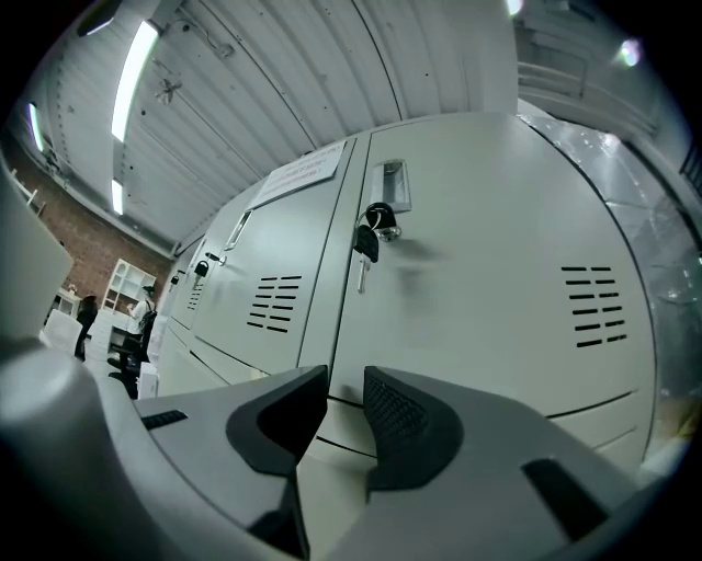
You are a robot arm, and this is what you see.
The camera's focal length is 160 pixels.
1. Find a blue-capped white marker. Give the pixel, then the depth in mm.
This photo doesn't show any blue-capped white marker.
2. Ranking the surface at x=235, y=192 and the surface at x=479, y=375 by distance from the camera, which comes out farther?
The surface at x=235, y=192.
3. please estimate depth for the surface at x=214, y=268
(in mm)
282 mm.
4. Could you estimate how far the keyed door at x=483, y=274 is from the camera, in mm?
95 mm.
